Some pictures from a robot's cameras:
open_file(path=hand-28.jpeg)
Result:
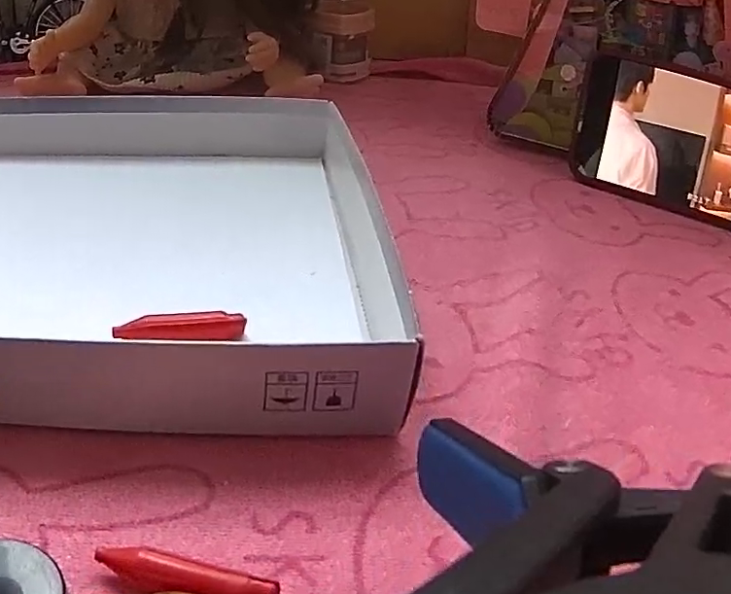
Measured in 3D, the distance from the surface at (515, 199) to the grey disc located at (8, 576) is 31 centimeters.
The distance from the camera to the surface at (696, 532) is 8 centimeters.
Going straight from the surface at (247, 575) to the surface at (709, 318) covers 23 centimeters.
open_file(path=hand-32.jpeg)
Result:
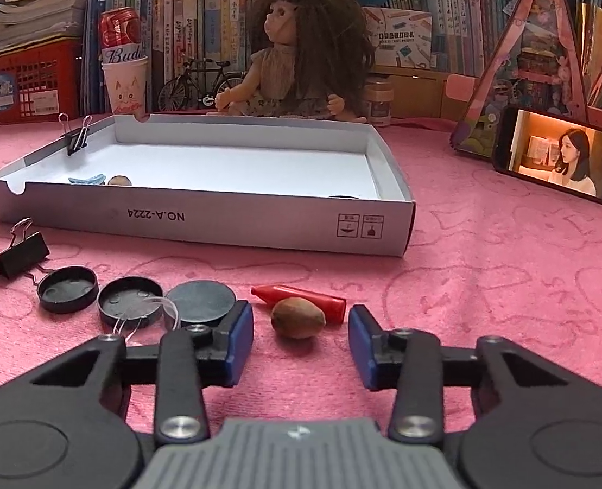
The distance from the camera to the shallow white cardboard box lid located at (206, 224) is 23 centimeters.
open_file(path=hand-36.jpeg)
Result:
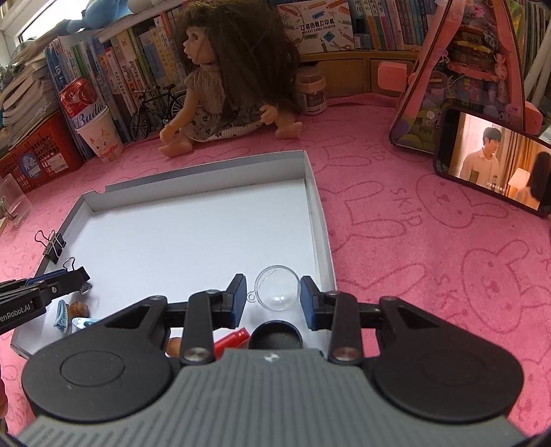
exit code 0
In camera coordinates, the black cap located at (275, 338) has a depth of 15 centimeters.
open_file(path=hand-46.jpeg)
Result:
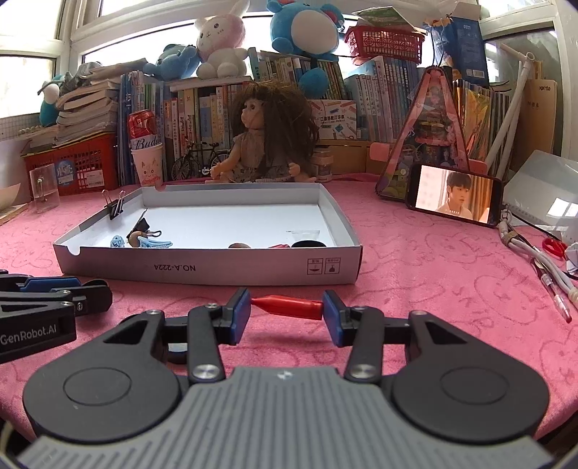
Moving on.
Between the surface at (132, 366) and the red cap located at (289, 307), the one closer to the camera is the surface at (132, 366).
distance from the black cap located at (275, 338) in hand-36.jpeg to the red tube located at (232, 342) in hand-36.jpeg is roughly 3 centimeters
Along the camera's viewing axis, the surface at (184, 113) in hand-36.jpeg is 35 centimeters out.
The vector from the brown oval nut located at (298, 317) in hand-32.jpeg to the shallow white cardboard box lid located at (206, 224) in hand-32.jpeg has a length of 10 centimeters.
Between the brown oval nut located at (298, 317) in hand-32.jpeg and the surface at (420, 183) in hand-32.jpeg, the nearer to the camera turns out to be the brown oval nut located at (298, 317) in hand-32.jpeg.
